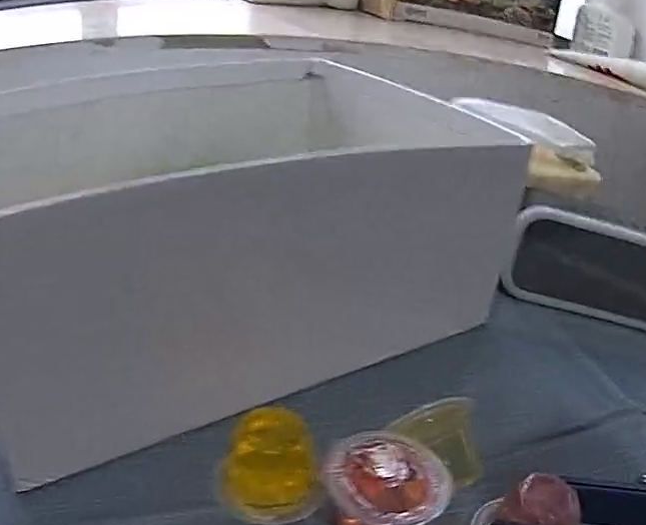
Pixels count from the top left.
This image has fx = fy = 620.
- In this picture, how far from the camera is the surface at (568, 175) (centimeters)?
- Approximately 45.0 cm.
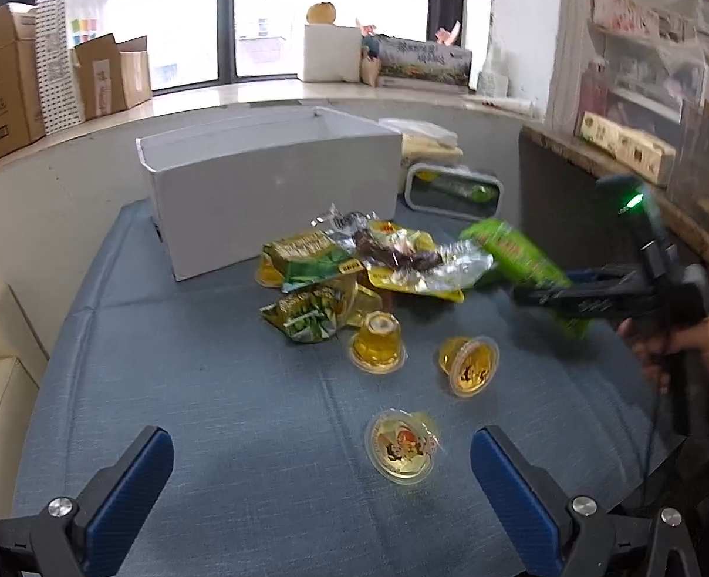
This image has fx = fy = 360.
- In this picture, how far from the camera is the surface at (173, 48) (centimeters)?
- Approximately 85.4 cm.
